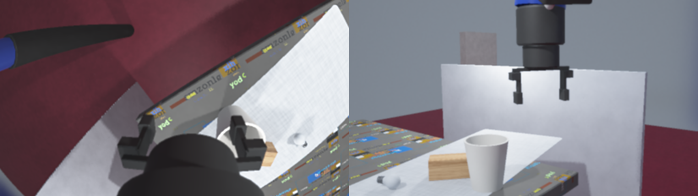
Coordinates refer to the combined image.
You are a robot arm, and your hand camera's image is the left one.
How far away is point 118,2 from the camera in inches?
41.75

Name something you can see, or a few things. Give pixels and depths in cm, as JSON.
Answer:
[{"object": "bulb", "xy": [300, 140], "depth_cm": 29.8}]

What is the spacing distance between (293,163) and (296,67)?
9.51 inches

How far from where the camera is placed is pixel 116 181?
634 mm

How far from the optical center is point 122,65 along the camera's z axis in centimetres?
122.6

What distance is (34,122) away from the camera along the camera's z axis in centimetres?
158.3

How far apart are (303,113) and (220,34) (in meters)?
0.887

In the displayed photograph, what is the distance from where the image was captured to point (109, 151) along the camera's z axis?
0.694 metres

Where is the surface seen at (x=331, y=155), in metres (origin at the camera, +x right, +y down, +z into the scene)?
(0.417, 0.157, 0.332)

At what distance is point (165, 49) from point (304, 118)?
3.212 ft

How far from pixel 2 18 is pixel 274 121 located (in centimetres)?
240.0

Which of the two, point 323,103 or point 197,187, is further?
point 323,103

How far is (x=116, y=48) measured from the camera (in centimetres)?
118.4

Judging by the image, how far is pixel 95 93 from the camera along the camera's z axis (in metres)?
1.338

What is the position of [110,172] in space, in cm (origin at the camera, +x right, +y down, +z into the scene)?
(-25.4, 28.9, 63.2)

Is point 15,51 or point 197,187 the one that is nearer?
point 197,187

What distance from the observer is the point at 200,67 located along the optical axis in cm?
116.8
